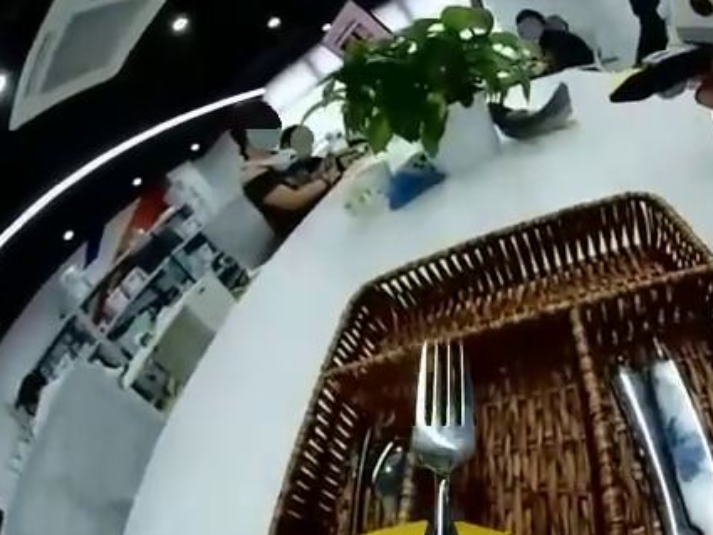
Question: Give me the range from the camera to the spot at pixel <240, 197>. (in m) Number only.
Answer: 1.59

Question: Has the spot at pixel <708, 183> got more than 0.1 metres of space between it and the camera? Answer yes or no.
Answer: yes

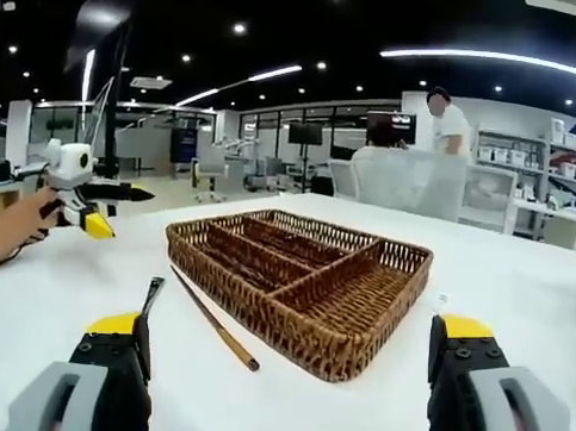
Question: Give me the range from the camera to the spot at pixel <115, 348>. (in m) Number only.
Answer: 0.07

Question: Has the spot at pixel <277, 124> got more than 9 metres of space between it and the camera? Answer yes or no.
Answer: no

